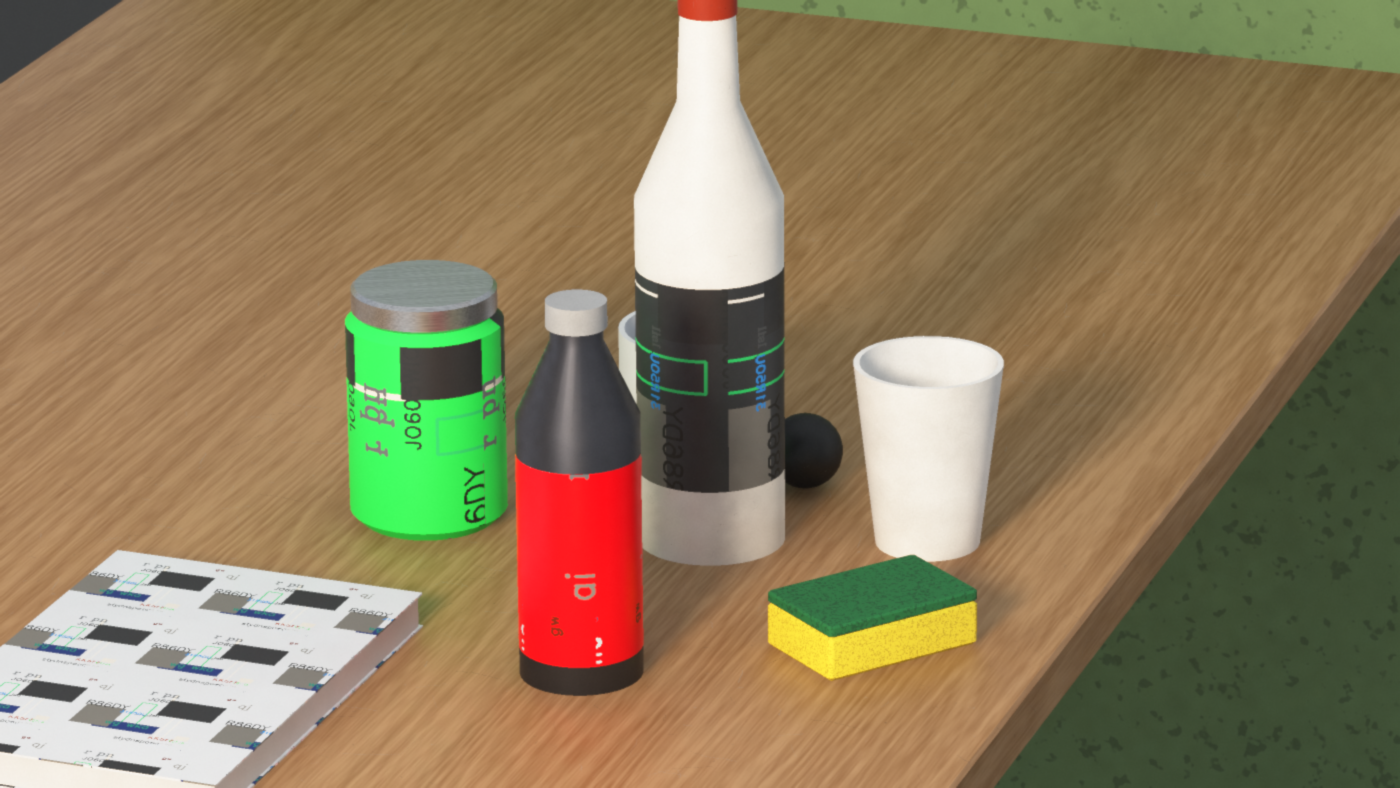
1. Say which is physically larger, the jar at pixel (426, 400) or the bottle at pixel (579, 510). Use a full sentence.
Going by longest dimension, the larger of the bottle at pixel (579, 510) and the jar at pixel (426, 400) is the bottle.
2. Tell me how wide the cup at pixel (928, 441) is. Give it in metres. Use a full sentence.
To fit around the cup at pixel (928, 441), the fingers should spread 0.07 m.
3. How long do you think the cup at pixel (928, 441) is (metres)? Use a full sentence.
The longest side of the cup at pixel (928, 441) is approximately 0.12 m.
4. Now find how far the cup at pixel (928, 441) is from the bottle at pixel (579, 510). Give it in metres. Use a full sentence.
The real-world distance between the bottle at pixel (579, 510) and the cup at pixel (928, 441) is approximately 0.24 m.
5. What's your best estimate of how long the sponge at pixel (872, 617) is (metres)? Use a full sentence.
Measured end to end, the sponge at pixel (872, 617) is approximately 0.11 m.
